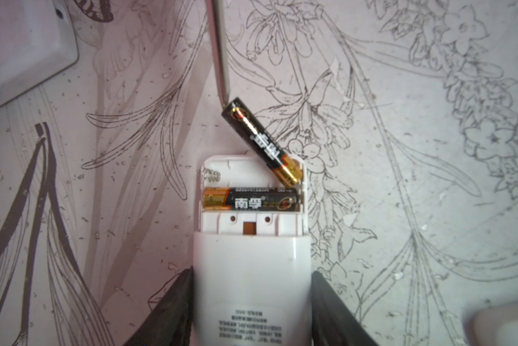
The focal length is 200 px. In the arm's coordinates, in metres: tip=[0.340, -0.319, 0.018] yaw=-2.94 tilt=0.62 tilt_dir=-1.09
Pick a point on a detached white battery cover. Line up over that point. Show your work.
Detached white battery cover: at (26, 33)
Where the gripper would land: (248, 284)
Offset right in the picture ≈ -0.133 m
Offset up in the picture ≈ 0.130 m
Picture right, in the arm's axes = (cos(yaw), sin(yaw)) = (cos(-2.94), sin(-2.94)) = (-0.980, -0.200)
Picture up, in the arm's axes = (-sin(yaw), cos(yaw)) = (0.200, -0.980)
Move = offset right · picture right + offset up · picture up = -0.133 · (-0.980, -0.200) + 0.130 · (0.200, -0.980) = (0.156, -0.101) m
Target = tip + move = (0.340, -0.319) + (0.156, -0.101) = (0.496, -0.420) m
Length of the move = √(0.156² + (-0.101)²) = 0.186 m
Lined up already (within 0.02 m)? 0.186 ≥ 0.02, so no
